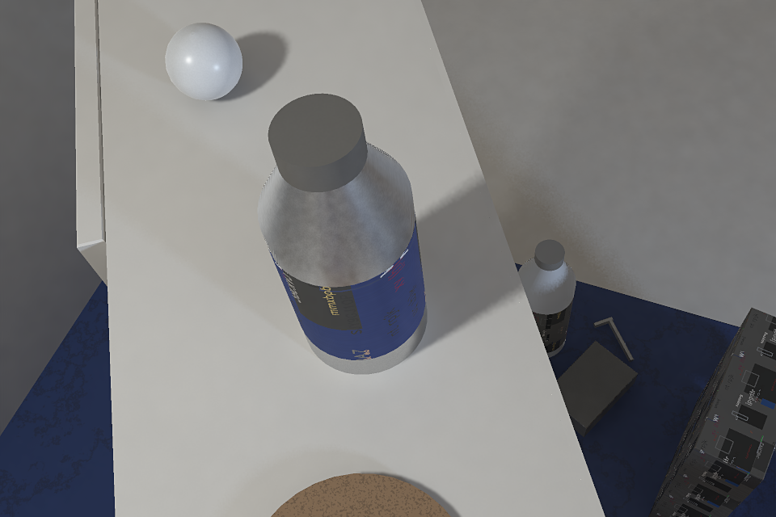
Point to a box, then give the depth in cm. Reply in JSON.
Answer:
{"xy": [594, 386], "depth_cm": 92.4}

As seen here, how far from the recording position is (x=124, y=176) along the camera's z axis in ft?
1.380

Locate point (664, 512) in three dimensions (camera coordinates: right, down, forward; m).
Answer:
(0.283, 0.260, 0.836)

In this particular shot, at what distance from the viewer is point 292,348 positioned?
0.359 metres

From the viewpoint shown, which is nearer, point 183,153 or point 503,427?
point 503,427

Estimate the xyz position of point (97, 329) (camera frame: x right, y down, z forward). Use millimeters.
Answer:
(-378, 93, 1063)

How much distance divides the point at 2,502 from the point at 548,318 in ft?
2.183

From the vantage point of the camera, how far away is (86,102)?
45.2cm

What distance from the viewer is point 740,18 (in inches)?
91.87

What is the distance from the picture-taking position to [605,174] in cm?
209.7

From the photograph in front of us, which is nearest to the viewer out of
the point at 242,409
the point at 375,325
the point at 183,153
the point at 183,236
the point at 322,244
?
the point at 322,244

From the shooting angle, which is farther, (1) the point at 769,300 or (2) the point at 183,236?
(1) the point at 769,300

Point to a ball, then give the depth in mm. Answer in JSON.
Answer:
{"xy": [204, 61], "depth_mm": 412}

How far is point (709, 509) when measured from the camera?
767 millimetres

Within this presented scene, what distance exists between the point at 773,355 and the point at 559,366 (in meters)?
0.293

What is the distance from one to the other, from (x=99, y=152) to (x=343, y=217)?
0.720 feet

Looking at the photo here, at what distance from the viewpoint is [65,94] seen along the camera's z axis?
938 mm

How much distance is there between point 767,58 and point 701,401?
5.639 feet

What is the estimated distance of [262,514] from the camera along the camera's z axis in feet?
1.056
